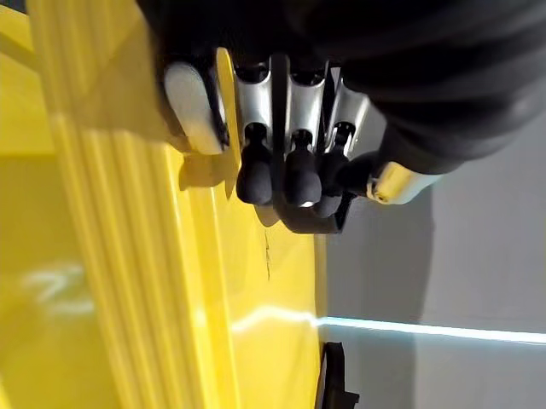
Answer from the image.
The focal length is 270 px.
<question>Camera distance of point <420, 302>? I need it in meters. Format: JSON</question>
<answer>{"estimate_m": 0.714}</answer>
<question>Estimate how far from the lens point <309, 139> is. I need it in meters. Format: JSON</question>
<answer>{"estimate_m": 0.102}</answer>
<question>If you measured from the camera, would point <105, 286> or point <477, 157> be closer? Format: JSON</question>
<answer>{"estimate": "point <477, 157>"}</answer>
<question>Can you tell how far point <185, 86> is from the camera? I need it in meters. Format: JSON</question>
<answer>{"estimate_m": 0.075}</answer>
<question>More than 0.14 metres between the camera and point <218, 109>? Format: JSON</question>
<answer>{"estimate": false}</answer>
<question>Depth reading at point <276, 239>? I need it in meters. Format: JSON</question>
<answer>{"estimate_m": 0.179}</answer>
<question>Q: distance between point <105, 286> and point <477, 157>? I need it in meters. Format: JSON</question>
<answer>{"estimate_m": 0.130}</answer>
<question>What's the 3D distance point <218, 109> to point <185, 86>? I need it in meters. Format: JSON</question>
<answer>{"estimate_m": 0.013}</answer>
